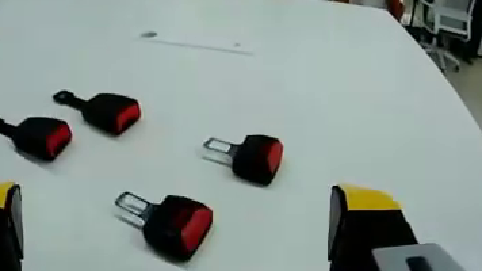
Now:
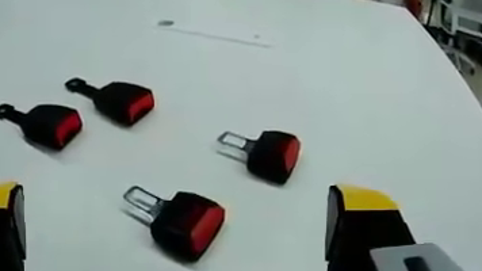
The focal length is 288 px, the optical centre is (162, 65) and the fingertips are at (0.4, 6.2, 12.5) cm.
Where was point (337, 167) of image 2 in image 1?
[322, 167]
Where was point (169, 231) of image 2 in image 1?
[163, 233]
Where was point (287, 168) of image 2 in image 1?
[271, 170]
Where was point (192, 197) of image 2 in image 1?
[181, 200]
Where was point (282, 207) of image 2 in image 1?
[267, 208]
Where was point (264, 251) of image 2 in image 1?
[252, 250]
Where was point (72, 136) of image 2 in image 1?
[62, 146]
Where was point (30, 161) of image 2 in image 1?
[22, 172]
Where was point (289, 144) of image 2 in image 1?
[272, 147]
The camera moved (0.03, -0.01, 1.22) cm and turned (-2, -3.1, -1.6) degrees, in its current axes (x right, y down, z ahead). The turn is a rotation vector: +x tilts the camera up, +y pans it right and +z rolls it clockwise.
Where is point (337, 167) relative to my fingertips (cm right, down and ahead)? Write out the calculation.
Match in image 1: (322, 167)
Lens distortion: too large to triangulate
Depth ≈ 26.7 cm
Right of the camera ≈ 19.9 cm
Down from the camera ≈ 11.6 cm
Offset = (right, down, depth) - fingertips = (19.9, 11.6, 26.7) - (0.4, 6.2, 12.5) = (19.5, 5.4, 14.2) cm
Between the fingers? no
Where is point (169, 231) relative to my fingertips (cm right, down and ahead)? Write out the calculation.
Match in image 1: (163, 233)
Lens distortion: too large to triangulate
Depth ≈ 19.7 cm
Right of the camera ≈ 0.6 cm
Down from the camera ≈ 12.9 cm
Offset = (right, down, depth) - fingertips = (0.6, 12.9, 19.7) - (0.4, 6.2, 12.5) = (0.2, 6.7, 7.2) cm
Between the fingers? no
